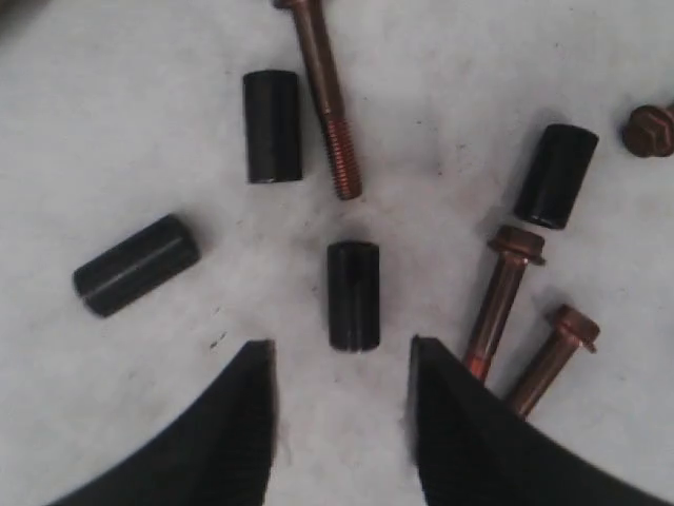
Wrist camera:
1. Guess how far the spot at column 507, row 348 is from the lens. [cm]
Roughly 20.1 centimeters.
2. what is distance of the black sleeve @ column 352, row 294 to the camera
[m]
Roughly 0.171 meters.
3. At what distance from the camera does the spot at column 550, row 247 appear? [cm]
Roughly 19.8 centimeters.
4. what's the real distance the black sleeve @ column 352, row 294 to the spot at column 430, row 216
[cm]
Roughly 4.3 centimeters.
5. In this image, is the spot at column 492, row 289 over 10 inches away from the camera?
No.
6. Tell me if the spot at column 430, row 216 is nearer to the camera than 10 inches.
Yes.
